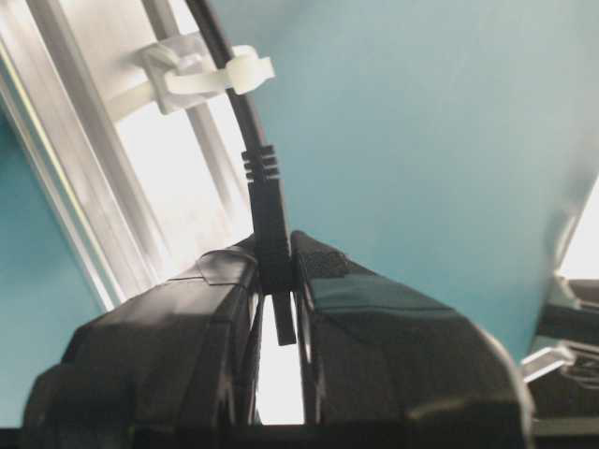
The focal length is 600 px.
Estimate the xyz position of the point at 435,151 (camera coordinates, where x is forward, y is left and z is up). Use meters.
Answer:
(0.283, -0.070, 0.033)

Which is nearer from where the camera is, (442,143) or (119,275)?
(119,275)

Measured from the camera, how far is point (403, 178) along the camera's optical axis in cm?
27.1

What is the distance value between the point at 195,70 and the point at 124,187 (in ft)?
0.138

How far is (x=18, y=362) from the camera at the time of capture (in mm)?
179

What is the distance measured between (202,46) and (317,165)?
0.273 feet

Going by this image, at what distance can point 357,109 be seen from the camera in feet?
0.827

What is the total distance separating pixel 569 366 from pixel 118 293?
0.761 ft

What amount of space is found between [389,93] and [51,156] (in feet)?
0.504

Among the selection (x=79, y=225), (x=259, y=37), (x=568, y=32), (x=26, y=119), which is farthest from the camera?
(x=568, y=32)

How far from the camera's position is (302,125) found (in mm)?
235

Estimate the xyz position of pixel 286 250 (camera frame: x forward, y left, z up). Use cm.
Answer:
(14.8, 0.0, -0.7)

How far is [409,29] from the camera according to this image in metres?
0.267

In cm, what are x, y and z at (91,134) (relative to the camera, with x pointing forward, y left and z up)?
(16.5, 5.4, 2.4)

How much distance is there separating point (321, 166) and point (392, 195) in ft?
0.142

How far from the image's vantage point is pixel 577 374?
299 mm

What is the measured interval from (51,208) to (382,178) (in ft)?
0.465

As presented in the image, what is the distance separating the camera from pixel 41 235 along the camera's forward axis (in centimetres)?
17.9

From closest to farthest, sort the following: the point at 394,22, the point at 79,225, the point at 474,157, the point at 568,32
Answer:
the point at 79,225
the point at 394,22
the point at 474,157
the point at 568,32

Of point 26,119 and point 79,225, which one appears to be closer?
point 26,119

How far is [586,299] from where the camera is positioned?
310 millimetres

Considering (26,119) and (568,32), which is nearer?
(26,119)

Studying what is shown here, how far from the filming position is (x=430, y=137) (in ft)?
0.919
